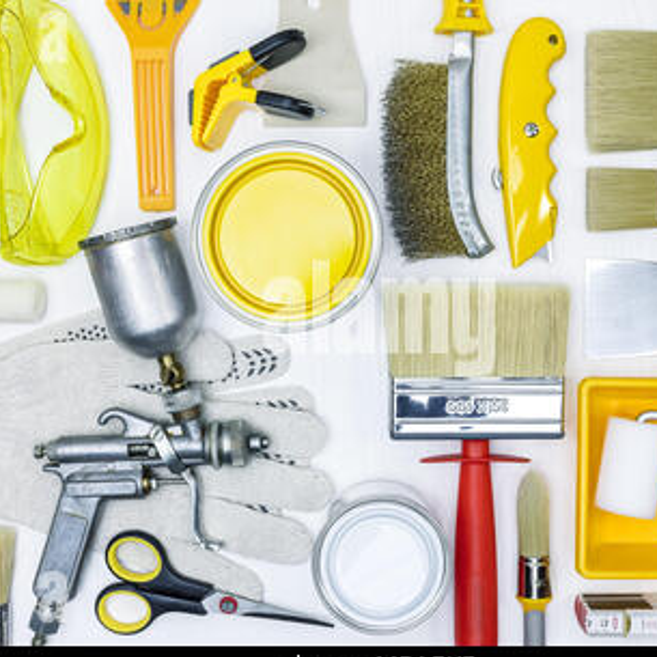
Query: Length of the straight line joining the scissors seen at (173, 591) and the white work glove seen at (72, 399)?
Result: 12.5 cm
Query: What depth does the camera see pixel (306, 515) at?
Result: 76.5 cm
Query: Quick sanity check: the scissors seen at (173, 591) more than 160 cm out from the camera? Write 1 for yes and 0 for no.
Result: 0
